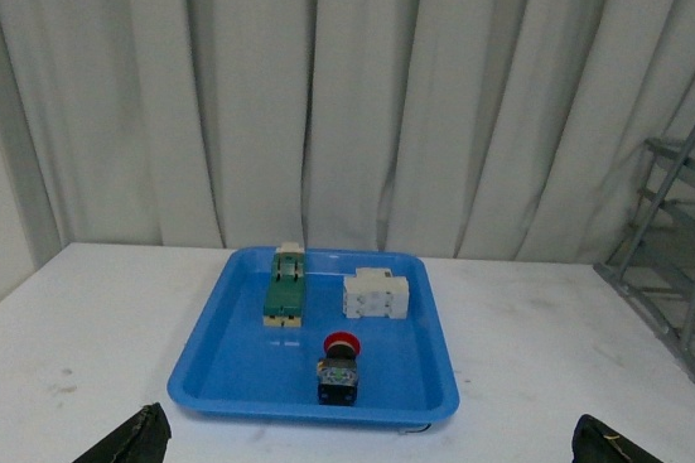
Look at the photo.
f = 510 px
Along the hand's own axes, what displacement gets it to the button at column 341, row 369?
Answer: right: 1.5cm / down: 22.4cm / forward: 30.8cm
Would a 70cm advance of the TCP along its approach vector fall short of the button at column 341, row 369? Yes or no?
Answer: no
